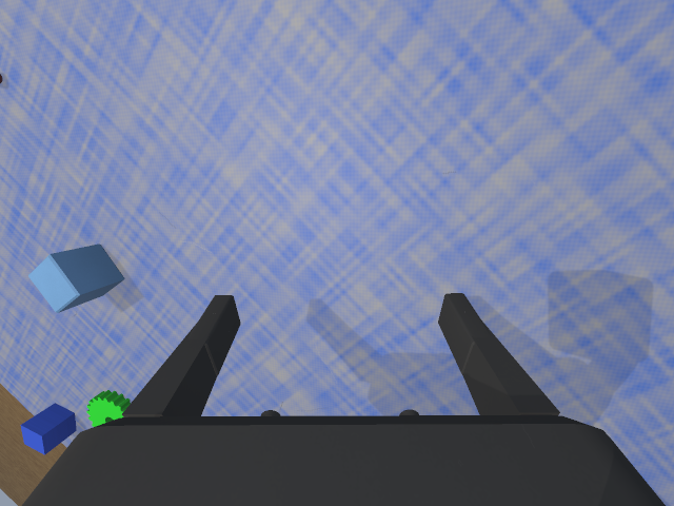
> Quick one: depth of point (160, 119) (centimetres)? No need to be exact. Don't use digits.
Sixteen centimetres
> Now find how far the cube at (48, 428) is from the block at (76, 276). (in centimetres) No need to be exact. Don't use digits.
Twenty centimetres
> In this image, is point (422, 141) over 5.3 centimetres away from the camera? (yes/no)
Yes
